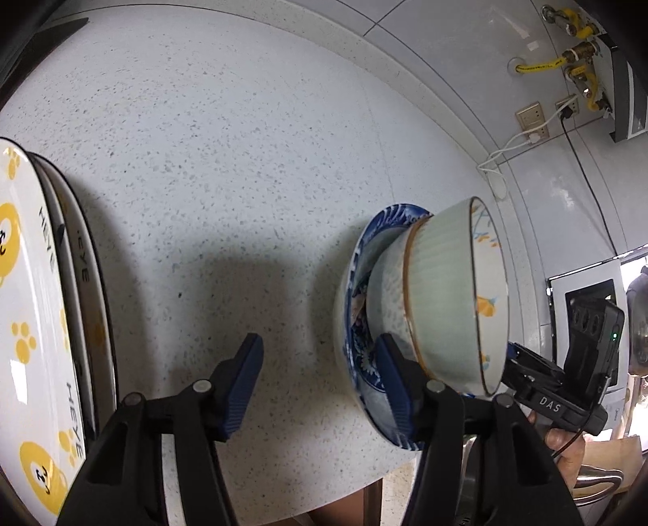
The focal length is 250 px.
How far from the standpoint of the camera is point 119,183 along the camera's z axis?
9.6 centimetres

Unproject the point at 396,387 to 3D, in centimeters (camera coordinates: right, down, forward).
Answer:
(2.7, 4.3, 8.2)

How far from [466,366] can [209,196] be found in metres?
0.157

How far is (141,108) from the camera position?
0.107 m

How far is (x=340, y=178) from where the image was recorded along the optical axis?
0.638 ft

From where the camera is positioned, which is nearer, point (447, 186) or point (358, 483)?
point (358, 483)

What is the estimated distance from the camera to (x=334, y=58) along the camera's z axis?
26.8 centimetres

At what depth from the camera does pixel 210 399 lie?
6.7cm

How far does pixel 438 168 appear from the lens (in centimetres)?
34.3

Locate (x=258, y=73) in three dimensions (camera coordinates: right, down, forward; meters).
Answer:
(-0.060, -0.186, 0.174)

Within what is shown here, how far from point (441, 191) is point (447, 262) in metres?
0.275

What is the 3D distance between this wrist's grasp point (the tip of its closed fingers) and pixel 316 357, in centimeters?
2.1

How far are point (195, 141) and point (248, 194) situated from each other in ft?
0.171

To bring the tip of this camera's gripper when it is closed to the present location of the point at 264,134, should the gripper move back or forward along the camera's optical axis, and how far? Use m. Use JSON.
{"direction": "forward", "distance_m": 0.030}

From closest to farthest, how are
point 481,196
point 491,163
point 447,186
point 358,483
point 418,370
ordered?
point 418,370 < point 358,483 < point 447,186 < point 481,196 < point 491,163

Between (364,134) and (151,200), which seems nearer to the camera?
(151,200)

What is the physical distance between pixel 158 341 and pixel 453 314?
0.132 metres

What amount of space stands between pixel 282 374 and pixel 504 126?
714mm

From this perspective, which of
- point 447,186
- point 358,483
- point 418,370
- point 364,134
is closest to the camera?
point 418,370

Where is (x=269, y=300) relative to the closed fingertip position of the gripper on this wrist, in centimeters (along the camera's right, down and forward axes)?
(-2.9, -1.9, 0.5)

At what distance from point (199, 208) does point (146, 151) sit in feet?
0.177

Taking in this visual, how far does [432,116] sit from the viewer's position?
418 millimetres

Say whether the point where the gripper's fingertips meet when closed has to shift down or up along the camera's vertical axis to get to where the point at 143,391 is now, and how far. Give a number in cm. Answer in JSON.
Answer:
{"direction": "down", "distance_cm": 2.2}

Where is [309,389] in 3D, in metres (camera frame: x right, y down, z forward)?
(-0.008, 0.069, 0.134)

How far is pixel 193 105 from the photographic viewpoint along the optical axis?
131mm

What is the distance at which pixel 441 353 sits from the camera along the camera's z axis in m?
0.096

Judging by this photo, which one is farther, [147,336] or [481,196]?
[481,196]
